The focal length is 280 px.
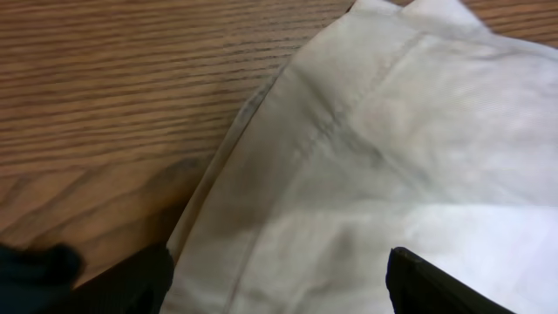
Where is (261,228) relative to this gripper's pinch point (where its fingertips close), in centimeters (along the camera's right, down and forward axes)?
(-0.8, 0.2, 5.0)

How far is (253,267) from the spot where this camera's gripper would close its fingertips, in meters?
0.06

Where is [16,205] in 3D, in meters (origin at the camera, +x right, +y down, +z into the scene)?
(-0.133, 0.024, 0.141)

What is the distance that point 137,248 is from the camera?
144 mm

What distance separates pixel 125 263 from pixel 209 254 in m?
0.07

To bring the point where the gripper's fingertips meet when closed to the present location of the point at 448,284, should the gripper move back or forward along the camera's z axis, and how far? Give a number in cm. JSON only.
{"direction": "back", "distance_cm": 2.9}

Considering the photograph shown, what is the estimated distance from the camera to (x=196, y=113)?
14.2 cm

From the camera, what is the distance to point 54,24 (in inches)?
5.44

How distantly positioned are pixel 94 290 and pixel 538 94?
205 mm

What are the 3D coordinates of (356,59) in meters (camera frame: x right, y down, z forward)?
(0.039, -0.050, 0.143)

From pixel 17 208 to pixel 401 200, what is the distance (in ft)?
0.64

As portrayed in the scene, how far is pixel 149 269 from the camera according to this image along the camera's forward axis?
0.08 metres

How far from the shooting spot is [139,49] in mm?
140

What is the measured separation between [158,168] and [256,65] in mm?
72

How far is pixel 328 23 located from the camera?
142mm

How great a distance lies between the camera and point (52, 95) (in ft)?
0.46

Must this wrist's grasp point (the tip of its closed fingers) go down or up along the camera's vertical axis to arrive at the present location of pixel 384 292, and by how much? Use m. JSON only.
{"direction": "down", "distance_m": 0.038}

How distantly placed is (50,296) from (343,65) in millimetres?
189

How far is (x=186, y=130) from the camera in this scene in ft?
0.47

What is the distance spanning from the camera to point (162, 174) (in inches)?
5.63

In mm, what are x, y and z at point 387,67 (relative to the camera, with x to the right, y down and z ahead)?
(55, -46, 144)

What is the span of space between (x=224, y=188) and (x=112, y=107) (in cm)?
6.9
